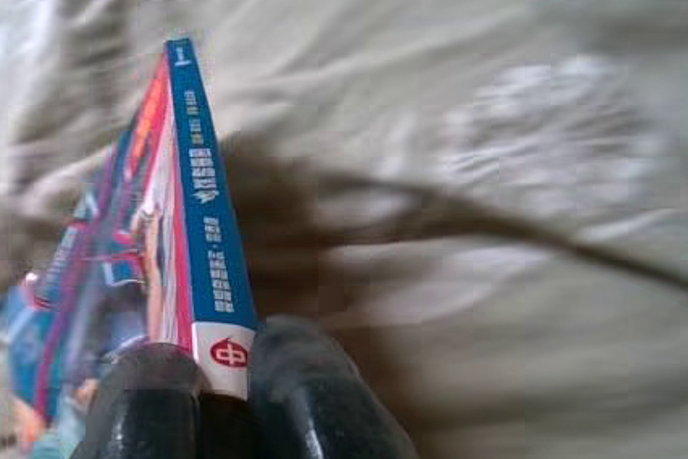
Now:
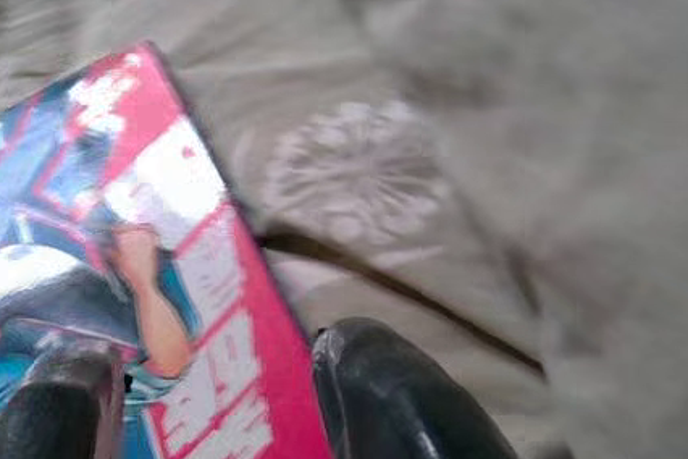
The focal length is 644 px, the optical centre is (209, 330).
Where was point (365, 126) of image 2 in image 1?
[544, 90]
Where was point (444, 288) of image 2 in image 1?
[679, 256]
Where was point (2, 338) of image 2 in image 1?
hidden
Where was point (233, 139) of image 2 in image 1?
[388, 128]
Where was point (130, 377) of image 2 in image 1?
hidden
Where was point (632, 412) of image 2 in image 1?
out of view
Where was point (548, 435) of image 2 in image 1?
out of view
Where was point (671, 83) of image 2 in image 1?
out of view
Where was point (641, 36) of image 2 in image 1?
out of view
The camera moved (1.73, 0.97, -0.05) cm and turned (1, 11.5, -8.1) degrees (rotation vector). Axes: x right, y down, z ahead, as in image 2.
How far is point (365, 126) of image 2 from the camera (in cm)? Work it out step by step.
Match in image 1: (544, 90)
Lens distortion: small
With the camera's turn undone = (544, 90) rotated by (-1, -11.5, 8.1) degrees = (419, 158)
Shift in x = 419 - 365 = 54 px
Pixels from centre = 419 - 209 = 210 px
Depth = (focal length * move right - pixels from centre * move ahead) / shift = (644 * 1.73 - 210 * (-0.05)) / 54 = (1114.12 - (-10.5)) / 54 = 1124.62 / 54 = 20.8 cm
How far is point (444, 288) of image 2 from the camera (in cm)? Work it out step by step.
Match in image 1: (679, 256)
Lens distortion: too large to triangulate
Estimated depth ≈ 16.7 cm
